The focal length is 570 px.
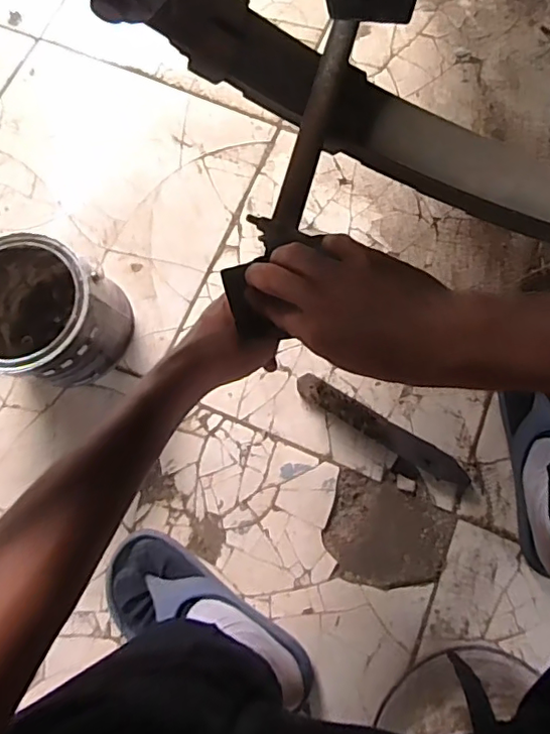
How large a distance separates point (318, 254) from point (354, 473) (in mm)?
414

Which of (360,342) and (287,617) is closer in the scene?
(360,342)

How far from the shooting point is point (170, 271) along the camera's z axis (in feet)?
2.53

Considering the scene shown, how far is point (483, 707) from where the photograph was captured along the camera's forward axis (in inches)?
17.83

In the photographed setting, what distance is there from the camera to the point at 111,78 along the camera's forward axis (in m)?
0.82

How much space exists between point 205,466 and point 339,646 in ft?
0.81

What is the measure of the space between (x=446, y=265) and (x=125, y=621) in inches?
22.03

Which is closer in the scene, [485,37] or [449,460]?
[449,460]

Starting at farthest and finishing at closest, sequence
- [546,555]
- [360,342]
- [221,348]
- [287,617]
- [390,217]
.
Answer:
[390,217] → [287,617] → [546,555] → [221,348] → [360,342]

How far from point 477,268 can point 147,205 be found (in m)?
0.47

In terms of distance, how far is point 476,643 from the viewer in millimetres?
651

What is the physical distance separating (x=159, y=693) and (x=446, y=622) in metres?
0.40

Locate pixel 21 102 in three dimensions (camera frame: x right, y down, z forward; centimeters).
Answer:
(-37.3, -39.2, 82.1)

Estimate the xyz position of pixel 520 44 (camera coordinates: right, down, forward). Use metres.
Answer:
(0.375, -0.491, 0.769)

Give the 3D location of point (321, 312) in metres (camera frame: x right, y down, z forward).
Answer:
(0.030, -0.035, 0.348)

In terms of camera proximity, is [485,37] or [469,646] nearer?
[469,646]

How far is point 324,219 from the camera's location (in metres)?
0.76

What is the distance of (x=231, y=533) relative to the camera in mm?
705

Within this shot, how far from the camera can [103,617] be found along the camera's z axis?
699 millimetres

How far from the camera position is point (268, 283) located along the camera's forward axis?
14.26 inches

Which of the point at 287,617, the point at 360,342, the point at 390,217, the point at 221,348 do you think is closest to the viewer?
the point at 360,342

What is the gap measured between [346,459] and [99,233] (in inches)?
17.57

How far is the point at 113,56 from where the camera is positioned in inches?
32.41
